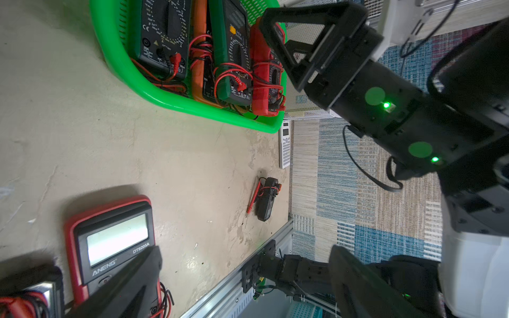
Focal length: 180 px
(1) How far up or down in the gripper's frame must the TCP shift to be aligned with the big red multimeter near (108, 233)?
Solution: 8cm down
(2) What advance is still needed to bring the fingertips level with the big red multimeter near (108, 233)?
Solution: ~8cm
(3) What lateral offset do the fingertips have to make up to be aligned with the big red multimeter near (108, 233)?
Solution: 15cm to the left
